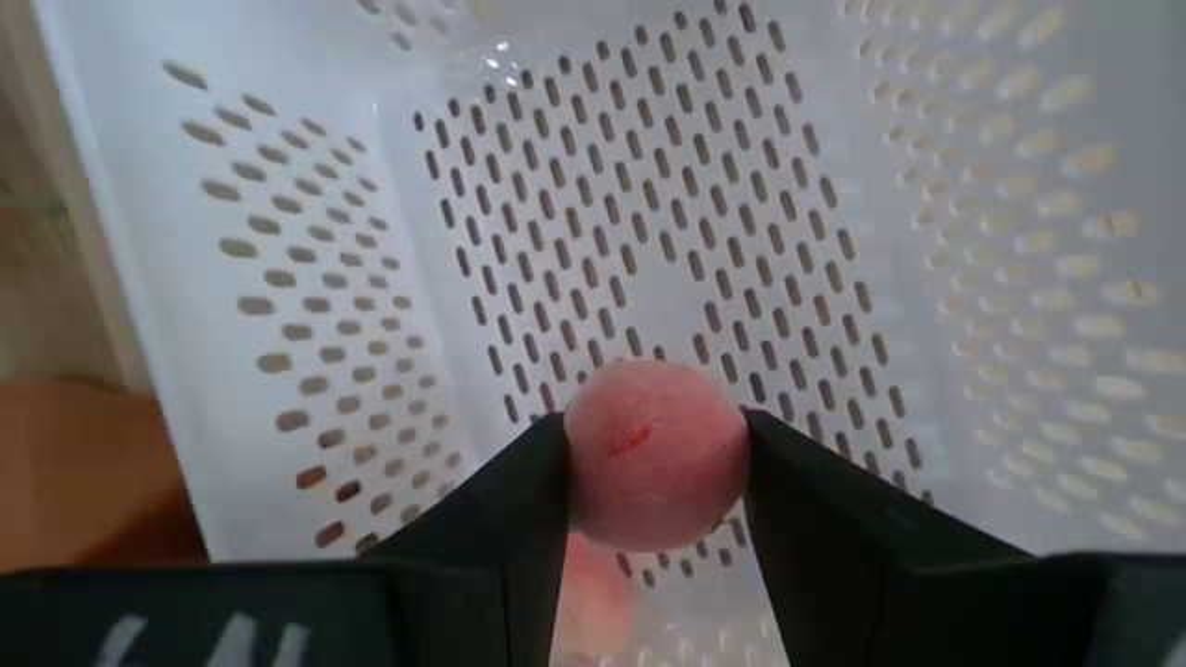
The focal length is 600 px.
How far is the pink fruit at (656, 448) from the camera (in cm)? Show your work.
Physical size ≈ 3.0 cm
Opposite edges: (656, 362), (656, 549)
Apparent size = 549 - 362 = 187 px
Distance from the camera = focal length · physical size / apparent size = 600 · 3.0 / 187 = 9.6 cm
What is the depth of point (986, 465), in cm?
15.0
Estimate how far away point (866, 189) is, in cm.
15.4
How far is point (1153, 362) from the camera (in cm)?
9.2
